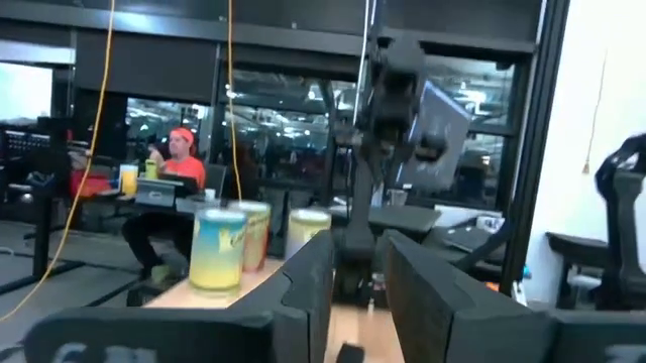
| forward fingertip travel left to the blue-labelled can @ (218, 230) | 26cm. |
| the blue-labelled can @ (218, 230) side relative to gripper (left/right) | Left. |
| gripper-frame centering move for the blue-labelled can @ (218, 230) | Left by 14cm, down by 13cm. |
